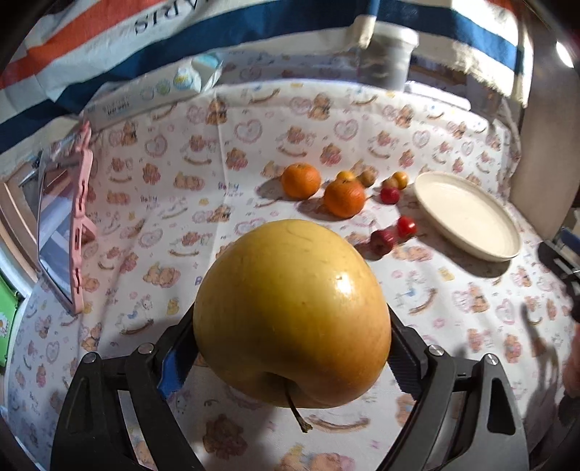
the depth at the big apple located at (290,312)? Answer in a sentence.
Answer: The scene depth at the big apple located at (290,312) is 6.1 cm.
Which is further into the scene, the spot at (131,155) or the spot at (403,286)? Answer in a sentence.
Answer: Of the spot at (131,155) and the spot at (403,286), the more remote from the camera is the spot at (131,155).
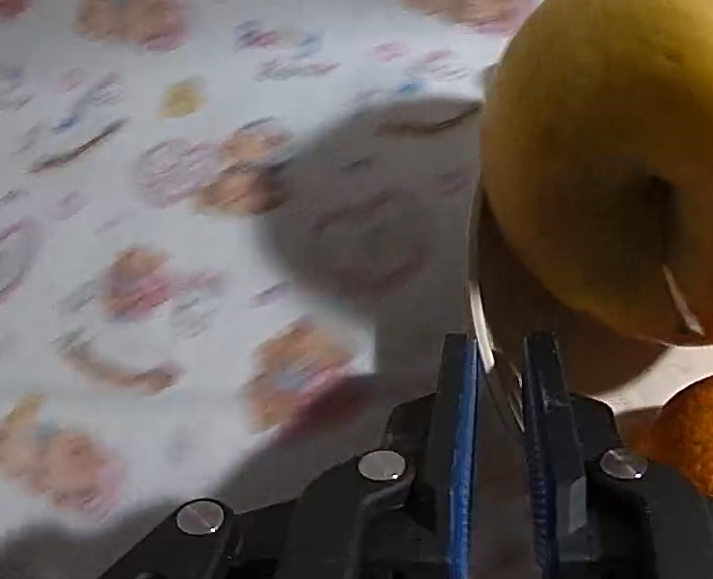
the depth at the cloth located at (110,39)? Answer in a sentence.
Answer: The scene depth at the cloth located at (110,39) is 20.8 cm.
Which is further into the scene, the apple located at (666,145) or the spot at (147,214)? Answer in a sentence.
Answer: Of the apple located at (666,145) and the spot at (147,214), the more remote from the camera is the spot at (147,214).
